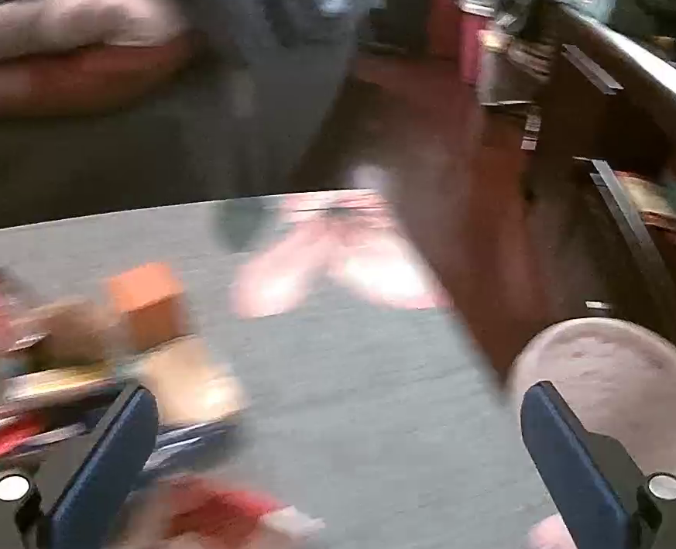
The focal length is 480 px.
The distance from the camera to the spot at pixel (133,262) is 326 millimeters.
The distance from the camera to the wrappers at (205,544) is 158 millimeters.
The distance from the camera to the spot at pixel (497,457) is 227 millimeters.
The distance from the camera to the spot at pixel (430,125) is 1846 millimeters.
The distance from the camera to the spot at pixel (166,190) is 582 millimeters.
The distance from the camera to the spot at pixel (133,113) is 524 millimeters.
